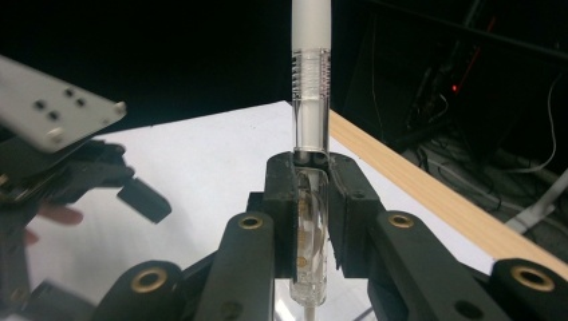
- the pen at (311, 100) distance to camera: 7.9 cm
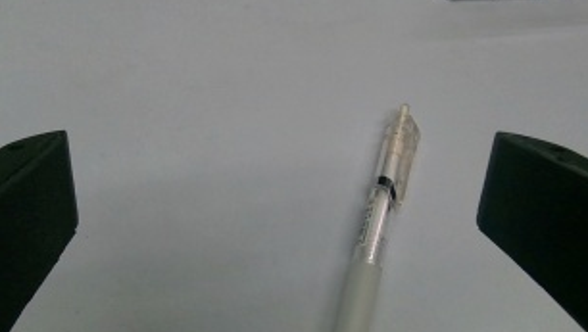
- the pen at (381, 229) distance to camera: 17.8 cm
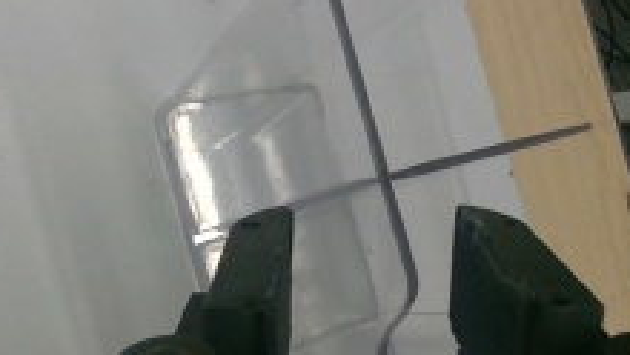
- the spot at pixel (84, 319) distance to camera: 16.6 cm
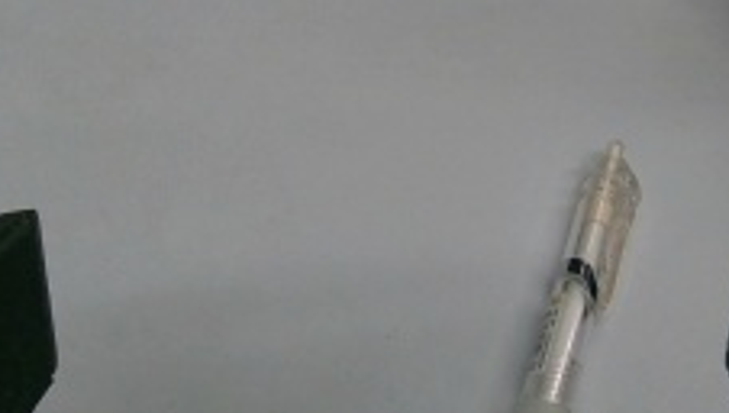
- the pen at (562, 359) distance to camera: 16.7 cm
